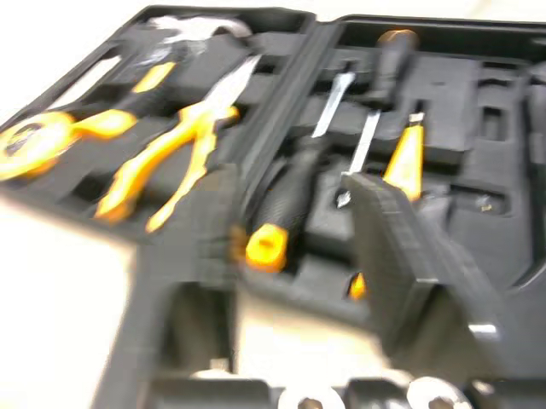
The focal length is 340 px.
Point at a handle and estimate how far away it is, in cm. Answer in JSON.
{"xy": [397, 44], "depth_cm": 23.4}
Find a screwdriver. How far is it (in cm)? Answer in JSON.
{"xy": [281, 216], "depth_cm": 16.4}
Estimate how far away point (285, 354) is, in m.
0.155
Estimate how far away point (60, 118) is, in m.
0.233
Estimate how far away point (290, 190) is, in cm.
17.5
